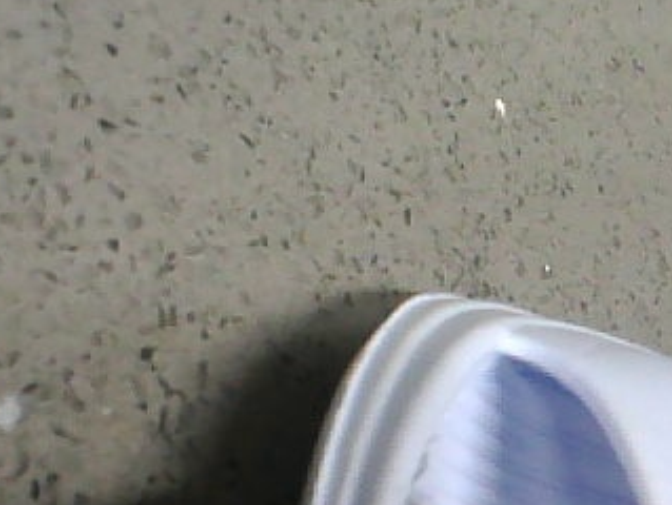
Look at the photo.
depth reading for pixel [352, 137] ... 183 mm
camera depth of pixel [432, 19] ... 211 mm
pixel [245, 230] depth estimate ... 158 mm
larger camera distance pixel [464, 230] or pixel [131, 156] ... Pixel [464, 230]
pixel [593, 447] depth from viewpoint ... 145 mm
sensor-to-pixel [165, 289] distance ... 144 mm
